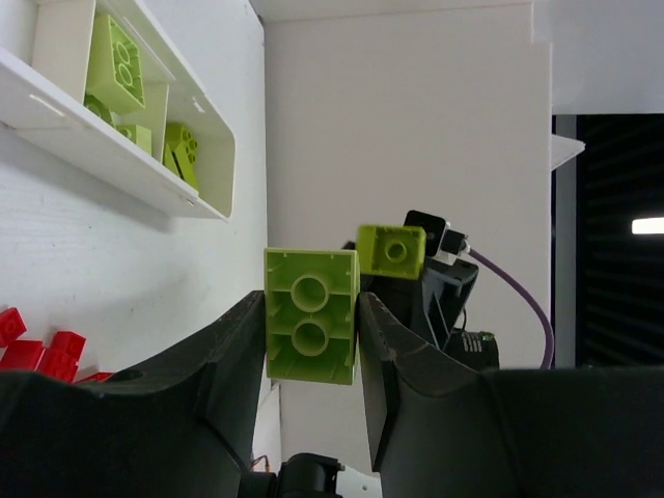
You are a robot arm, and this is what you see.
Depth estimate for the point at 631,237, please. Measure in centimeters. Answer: 293.8 cm.
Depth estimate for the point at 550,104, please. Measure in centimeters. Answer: 74.8 cm.
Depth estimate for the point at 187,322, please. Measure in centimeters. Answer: 43.6 cm.
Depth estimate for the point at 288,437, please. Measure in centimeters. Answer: 83.8 cm.
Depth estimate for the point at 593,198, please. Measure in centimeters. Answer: 328.3 cm.
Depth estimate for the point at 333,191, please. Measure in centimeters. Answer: 79.5 cm.
